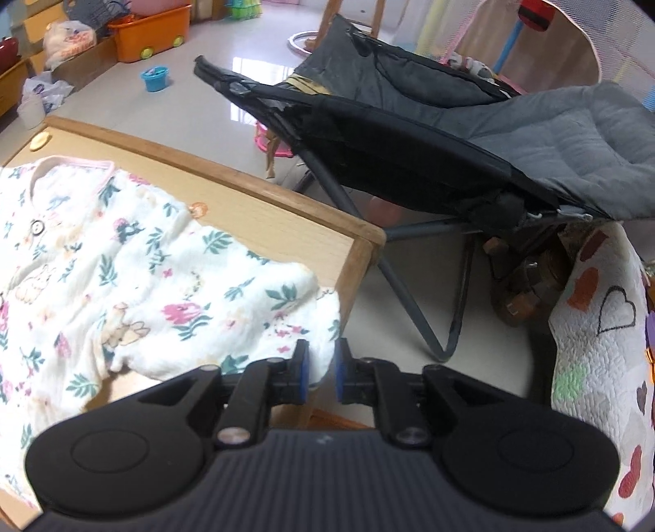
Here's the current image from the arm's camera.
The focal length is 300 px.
### Depth to pixel (x=172, y=58), please. Use cm. Return JSON.
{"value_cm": 135.3}

### Depth to pixel (x=174, y=491), please. Use cm. Return JSON.
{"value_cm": 3.6}

### Depth to pixel (x=323, y=131), please. Use cm. Return JSON.
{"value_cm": 35.4}

### Depth to pixel (x=150, y=333), please. Use cm. Return JSON.
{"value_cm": 16.7}

### Depth to pixel (x=207, y=206), please. Use cm. Return JSON.
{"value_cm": 23.6}

### Depth to pixel (x=485, y=222), please. Use cm. Return JSON.
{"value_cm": 35.8}

### What's the as-the-crow-flies distance from pixel (x=323, y=131) to pixel (x=485, y=222) in cm? Return JSON.
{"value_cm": 24.3}

### i need the depth for pixel (x=494, y=204)
Use cm. Return JSON.
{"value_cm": 33.5}

